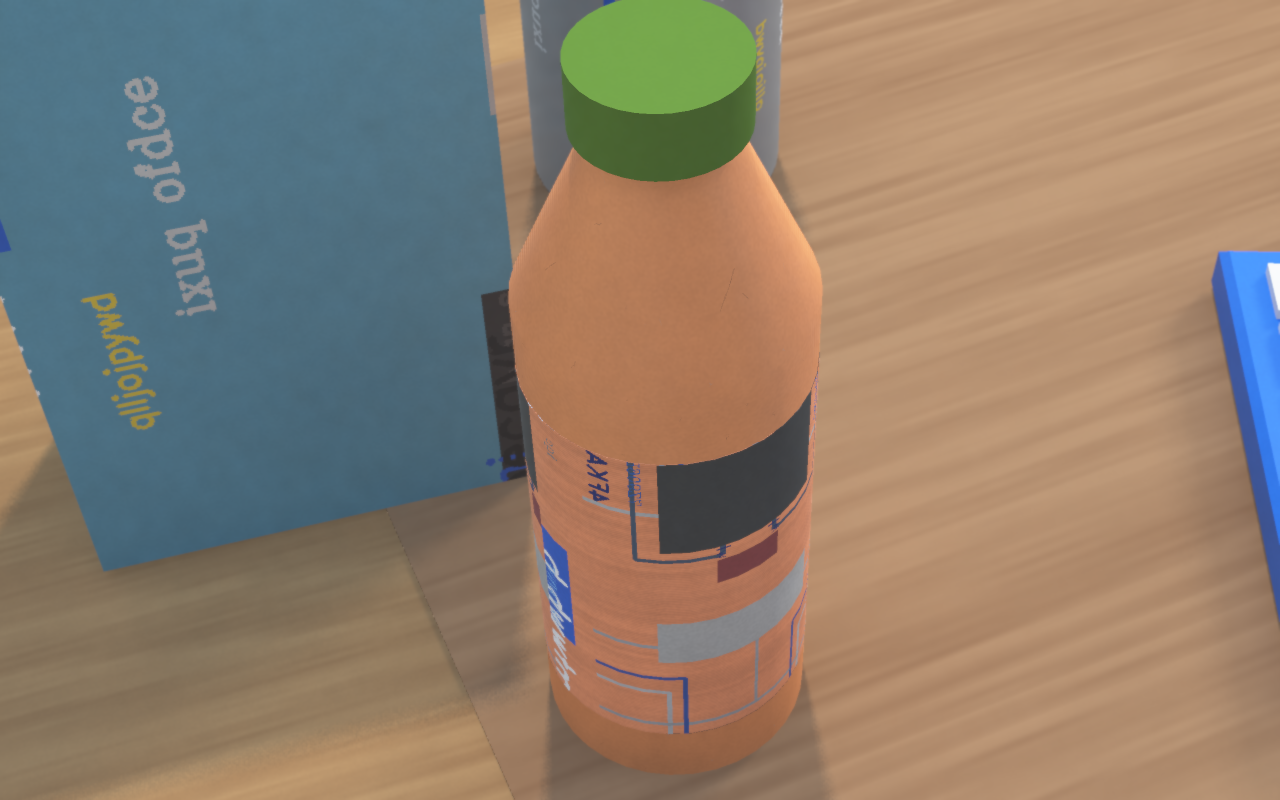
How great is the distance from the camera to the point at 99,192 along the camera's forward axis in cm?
36.0

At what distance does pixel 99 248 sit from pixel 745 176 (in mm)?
136

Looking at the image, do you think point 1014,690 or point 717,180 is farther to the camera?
point 1014,690

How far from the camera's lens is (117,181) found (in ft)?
1.178

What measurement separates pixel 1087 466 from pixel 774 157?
0.405 feet

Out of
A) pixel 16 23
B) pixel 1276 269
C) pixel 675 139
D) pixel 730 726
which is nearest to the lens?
pixel 675 139

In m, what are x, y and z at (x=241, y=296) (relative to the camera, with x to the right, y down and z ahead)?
(-0.080, -0.021, 0.387)

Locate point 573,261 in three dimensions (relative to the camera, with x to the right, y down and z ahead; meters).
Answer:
(-0.011, -0.022, 0.309)

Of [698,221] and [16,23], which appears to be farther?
[16,23]

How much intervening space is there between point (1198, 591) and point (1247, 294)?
0.083 m

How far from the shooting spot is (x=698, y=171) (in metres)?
0.294

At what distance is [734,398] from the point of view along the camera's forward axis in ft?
1.033

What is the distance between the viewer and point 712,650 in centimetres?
36.3

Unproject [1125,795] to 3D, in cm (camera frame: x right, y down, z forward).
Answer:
(9.7, 7.9, 38.7)

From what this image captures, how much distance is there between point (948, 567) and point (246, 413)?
15.7 cm

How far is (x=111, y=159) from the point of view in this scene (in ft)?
1.165

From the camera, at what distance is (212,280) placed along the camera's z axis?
1.253 ft

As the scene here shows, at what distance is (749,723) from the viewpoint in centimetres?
38.7

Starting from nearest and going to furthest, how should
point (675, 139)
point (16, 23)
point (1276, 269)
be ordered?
point (675, 139) < point (16, 23) < point (1276, 269)

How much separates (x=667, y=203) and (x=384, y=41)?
0.082 m

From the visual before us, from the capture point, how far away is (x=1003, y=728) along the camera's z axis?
39.8 centimetres

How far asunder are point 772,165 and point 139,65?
21.0 cm

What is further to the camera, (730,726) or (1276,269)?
(1276,269)
